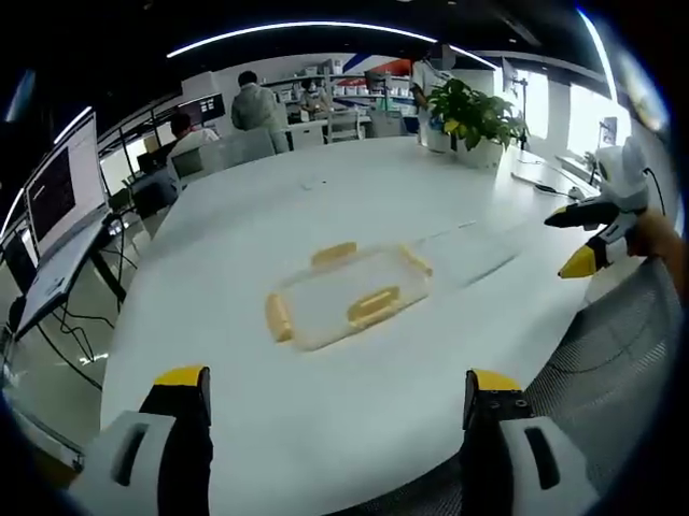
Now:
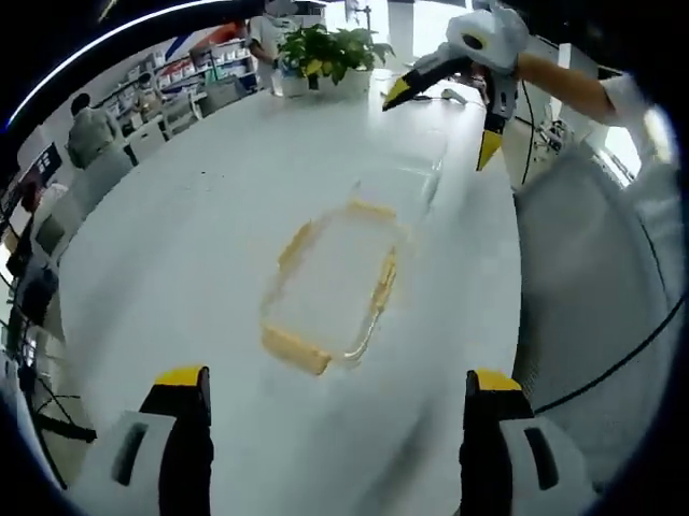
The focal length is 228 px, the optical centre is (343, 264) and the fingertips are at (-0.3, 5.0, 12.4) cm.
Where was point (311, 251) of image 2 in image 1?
[344, 266]
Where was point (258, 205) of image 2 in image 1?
[337, 220]
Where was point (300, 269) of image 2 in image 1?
[326, 275]
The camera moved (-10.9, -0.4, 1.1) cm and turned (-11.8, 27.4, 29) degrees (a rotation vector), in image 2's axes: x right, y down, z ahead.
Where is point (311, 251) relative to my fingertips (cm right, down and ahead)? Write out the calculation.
Match in image 1: (344, 266)
Lens distortion: small
Without the rotation = (344, 266) rotated by (11.8, -27.4, -29) degrees = (218, 246)
Disparity in x = 218 - 311 = -93 px
Pixels from centre = 218 - 343 = -125 px
Depth = (focal length * move right - pixels from centre * move ahead) / disparity = (228 * (-10.9) - (-125) * 1.1) / (-93) = (-2485.2 - (-137.5)) / (-93) = -2347.7 / (-93) = 25.2 cm
Right of the camera ≈ -3.5 cm
Down from the camera ≈ -1.6 cm
From the fingertips = (right, down, depth) - fingertips = (-3.5, -1.6, 25.2) - (-0.3, 5.0, 12.4) = (-3.2, -6.6, 12.8) cm
Between the fingers? no
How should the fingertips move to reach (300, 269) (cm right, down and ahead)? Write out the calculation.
Match in image 1: (326, 275)
Lens distortion: small
Without the rotation = (326, 275) rotated by (11.8, -27.4, -29) degrees = (203, 266)
Disparity in x = 203 - 300 = -97 px
Pixels from centre = 203 - 343 = -140 px
Depth = (focal length * move right - pixels from centre * move ahead) / disparity = (228 * (-10.9) - (-140) * 1.1) / (-97) = (-2485.2 - (-154)) / (-97) = -2331.2 / (-97) = 24.0 cm
Right of the camera = (x - centre x) * depth / focal length = (300 - 343) * 24.0 / 228 = -4.5 cm
Down from the camera = (y - centre y) * depth / focal length = (269 - 264) * 24.0 / 228 = 0.5 cm
From the fingertips = (right, down, depth) - fingertips = (-4.5, 0.5, 24.0) - (-0.3, 5.0, 12.4) = (-4.2, -4.5, 11.6) cm
Between the fingers? no
